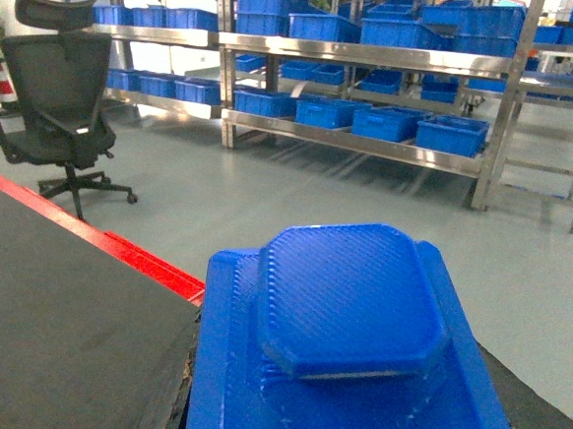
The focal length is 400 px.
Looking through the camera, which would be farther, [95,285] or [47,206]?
[47,206]

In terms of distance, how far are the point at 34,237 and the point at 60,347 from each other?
0.267 m

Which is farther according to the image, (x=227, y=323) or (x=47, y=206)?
(x=47, y=206)

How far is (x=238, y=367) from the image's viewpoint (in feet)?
0.212

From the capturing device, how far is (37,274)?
52.2cm

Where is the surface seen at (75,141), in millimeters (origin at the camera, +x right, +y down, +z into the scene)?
(-1062, -369, 2001)

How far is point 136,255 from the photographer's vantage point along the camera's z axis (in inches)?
22.37

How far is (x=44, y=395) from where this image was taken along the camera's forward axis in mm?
357

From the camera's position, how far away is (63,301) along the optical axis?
473 mm

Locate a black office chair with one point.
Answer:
(55, 92)

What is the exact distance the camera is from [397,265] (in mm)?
71

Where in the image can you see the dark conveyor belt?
(50, 320)

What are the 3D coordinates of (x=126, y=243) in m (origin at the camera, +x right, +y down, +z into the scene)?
(-0.243, 0.044, 0.604)

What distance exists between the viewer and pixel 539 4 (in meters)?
2.002

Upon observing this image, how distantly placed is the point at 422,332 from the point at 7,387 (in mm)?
432

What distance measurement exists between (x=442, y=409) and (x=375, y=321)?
0.017 m

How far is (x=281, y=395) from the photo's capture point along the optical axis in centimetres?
6.2

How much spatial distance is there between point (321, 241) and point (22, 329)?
476 millimetres

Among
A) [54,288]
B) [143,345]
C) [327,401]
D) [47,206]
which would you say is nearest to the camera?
[327,401]
